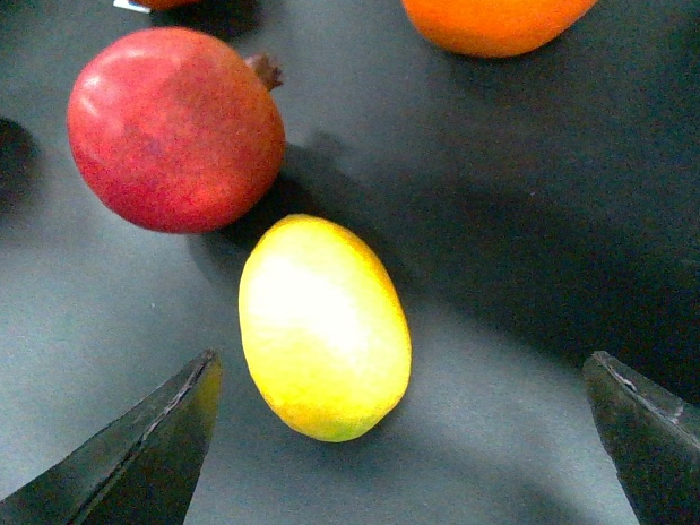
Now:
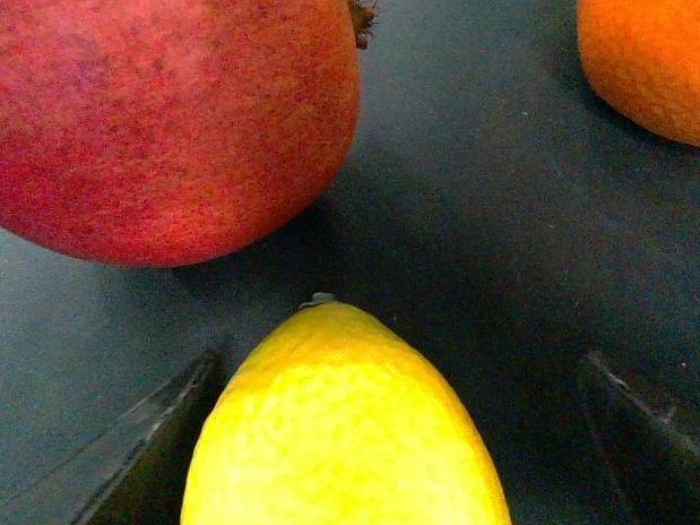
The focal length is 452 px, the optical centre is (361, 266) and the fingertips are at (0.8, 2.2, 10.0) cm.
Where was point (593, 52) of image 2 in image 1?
[424, 27]
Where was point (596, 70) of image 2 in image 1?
[433, 36]
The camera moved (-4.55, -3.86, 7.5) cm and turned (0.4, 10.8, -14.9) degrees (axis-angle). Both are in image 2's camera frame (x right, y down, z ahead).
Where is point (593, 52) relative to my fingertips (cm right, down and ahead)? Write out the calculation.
In image 1: (424, 27)
Lens distortion: small
Without the rotation = (424, 27) rotated by (-0.4, -10.8, 14.9) degrees = (397, 49)
Shift in x = 397 − 593 = -196 px
Pixels from centre = 397 − 361 = 36 px
Depth = (focal length × move right − pixels from centre × move ahead) ÷ shift = (452 × (-4.55) − 36 × 7.5) ÷ (-196) = (-2056.6 − 270) ÷ (-196) = -2326.6 ÷ (-196) = 11.9 cm
Right of the camera = (x − centre x) × depth ÷ focal length = (593 − 361) × 11.9 ÷ 452 = 6.1 cm
Down from the camera = (y − centre y) × depth ÷ focal length = (52 − 266) × 11.9 ÷ 452 = -5.6 cm
From the fingertips = (right, down, depth) − fingertips = (6.1, -5.6, 11.9) − (0.8, 2.2, 10.0) = (5.3, -7.8, 1.9) cm
Is that point where the fingertips would close? no
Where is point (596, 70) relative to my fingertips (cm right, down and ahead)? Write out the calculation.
In image 1: (433, 36)
Lens distortion: small
Without the rotation = (433, 36) rotated by (-0.4, -10.8, 14.9) degrees = (403, 60)
Shift in x = 403 − 596 = -193 px
Pixels from centre = 403 − 361 = 42 px
Depth = (focal length × move right − pixels from centre × move ahead) ÷ shift = (452 × (-4.55) − 42 × 7.5) ÷ (-193) = (-2056.6 − 315) ÷ (-193) = -2371.6 ÷ (-193) = 12.3 cm
Right of the camera = (x − centre x) × depth ÷ focal length = (596 − 361) × 12.3 ÷ 452 = 6.4 cm
Down from the camera = (y − centre y) × depth ÷ focal length = (70 − 266) × 12.3 ÷ 452 = -5.3 cm
From the fingertips = (right, down, depth) − fingertips = (6.4, -5.3, 12.3) − (0.8, 2.2, 10.0) = (5.6, -7.5, 2.3) cm
Is that point where the fingertips would close? no
